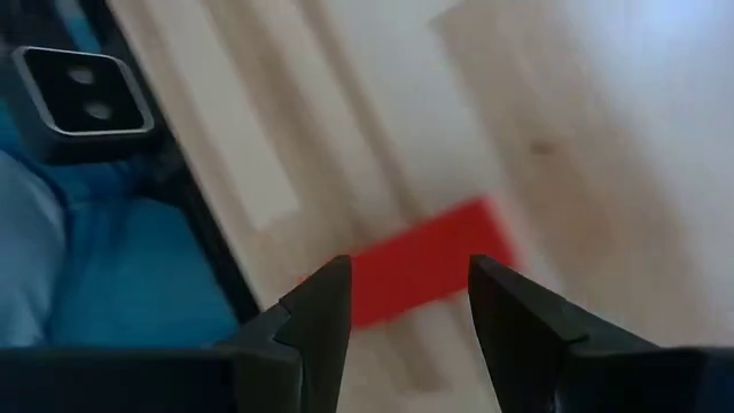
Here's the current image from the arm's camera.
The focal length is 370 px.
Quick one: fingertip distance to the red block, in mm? 37
